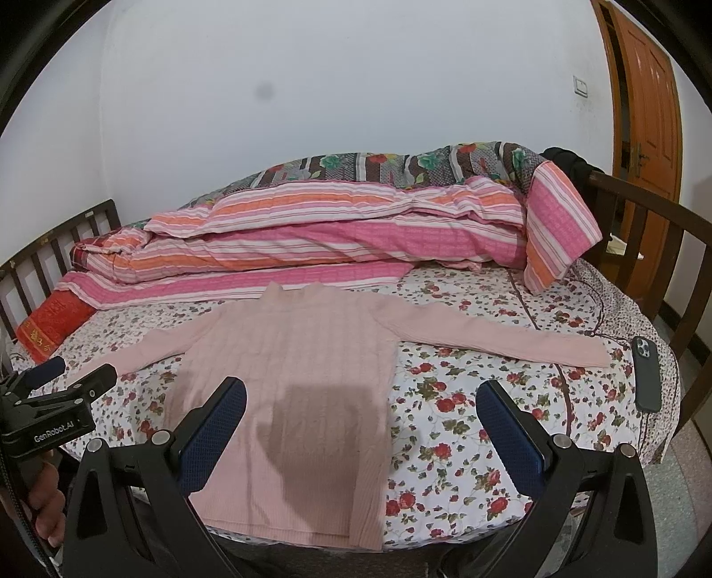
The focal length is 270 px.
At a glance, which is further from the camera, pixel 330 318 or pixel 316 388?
pixel 330 318

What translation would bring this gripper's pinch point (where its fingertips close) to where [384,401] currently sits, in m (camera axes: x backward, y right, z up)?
(-0.198, 0.028, -0.086)

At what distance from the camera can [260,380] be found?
379 millimetres

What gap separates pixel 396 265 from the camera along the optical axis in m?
0.660

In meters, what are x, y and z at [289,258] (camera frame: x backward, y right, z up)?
(-0.661, -0.179, 0.110)

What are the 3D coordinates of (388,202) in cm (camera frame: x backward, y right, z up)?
(-63.6, 6.6, 24.5)

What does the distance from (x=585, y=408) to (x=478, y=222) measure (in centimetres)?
48.0

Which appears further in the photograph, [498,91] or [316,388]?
[498,91]

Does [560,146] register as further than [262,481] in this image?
Yes

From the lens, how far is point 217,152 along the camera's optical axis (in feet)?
2.650

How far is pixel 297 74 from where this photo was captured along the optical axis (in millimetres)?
660

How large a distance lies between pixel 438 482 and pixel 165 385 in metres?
0.441

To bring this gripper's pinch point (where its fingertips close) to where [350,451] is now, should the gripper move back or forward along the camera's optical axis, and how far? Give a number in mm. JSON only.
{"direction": "forward", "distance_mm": 157}

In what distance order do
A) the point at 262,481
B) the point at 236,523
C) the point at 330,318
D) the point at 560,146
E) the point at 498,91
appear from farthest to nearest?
the point at 560,146 → the point at 498,91 → the point at 330,318 → the point at 262,481 → the point at 236,523

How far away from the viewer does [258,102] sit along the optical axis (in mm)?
714

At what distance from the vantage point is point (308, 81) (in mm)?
676

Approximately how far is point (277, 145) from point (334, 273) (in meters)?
0.547

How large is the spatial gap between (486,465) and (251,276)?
0.651 meters

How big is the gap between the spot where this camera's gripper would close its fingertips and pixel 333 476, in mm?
212

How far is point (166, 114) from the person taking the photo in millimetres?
695

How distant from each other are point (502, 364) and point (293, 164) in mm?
738

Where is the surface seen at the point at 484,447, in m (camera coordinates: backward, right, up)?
(-0.272, 0.147, -0.172)

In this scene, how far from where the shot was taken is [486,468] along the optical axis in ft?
0.830

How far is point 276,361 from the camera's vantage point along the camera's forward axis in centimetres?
41.4

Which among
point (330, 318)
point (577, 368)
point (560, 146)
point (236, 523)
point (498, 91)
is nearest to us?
point (236, 523)

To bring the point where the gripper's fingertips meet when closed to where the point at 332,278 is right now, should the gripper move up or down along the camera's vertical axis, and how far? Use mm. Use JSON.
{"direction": "up", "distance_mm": 93}

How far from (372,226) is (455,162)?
0.311 m
